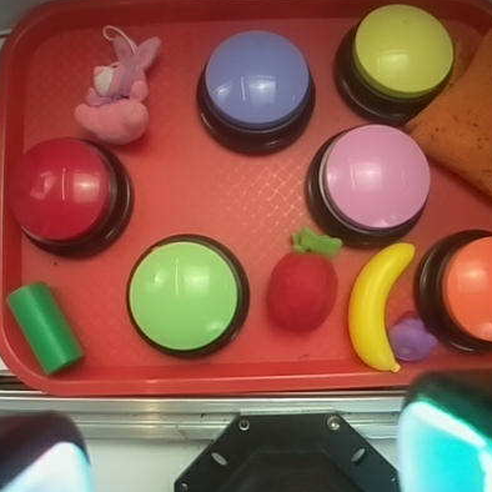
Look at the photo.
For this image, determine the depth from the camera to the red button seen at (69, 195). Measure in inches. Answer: 10.9 inches
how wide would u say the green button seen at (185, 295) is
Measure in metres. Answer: 0.082 metres
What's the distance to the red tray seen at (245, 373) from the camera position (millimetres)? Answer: 292 millimetres
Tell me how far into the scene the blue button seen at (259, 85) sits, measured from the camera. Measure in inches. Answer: 10.8 inches
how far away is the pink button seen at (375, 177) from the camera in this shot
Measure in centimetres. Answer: 28.1 centimetres
